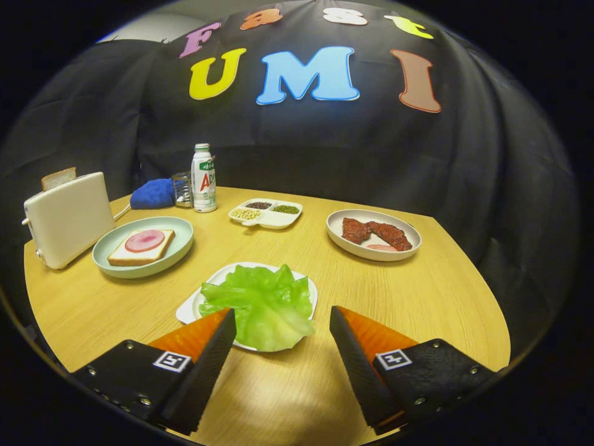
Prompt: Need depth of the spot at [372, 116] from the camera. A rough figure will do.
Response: 511 millimeters

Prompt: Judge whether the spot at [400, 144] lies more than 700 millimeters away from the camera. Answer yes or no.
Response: No

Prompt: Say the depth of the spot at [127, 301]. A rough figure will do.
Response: 172 millimeters

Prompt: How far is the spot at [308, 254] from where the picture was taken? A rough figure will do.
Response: 333 millimeters

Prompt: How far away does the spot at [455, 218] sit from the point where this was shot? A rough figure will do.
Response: 477 millimeters

